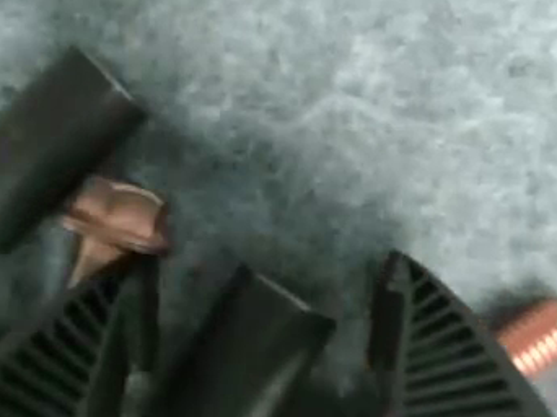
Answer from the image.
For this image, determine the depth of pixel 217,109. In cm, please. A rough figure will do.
12 centimetres
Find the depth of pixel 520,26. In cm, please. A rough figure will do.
13 centimetres
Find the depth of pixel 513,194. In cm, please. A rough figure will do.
12 centimetres
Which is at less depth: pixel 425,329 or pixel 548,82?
Pixel 425,329
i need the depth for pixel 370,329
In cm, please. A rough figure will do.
11 centimetres
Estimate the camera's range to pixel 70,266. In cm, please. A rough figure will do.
12 centimetres
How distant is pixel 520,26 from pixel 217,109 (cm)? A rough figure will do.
5 centimetres
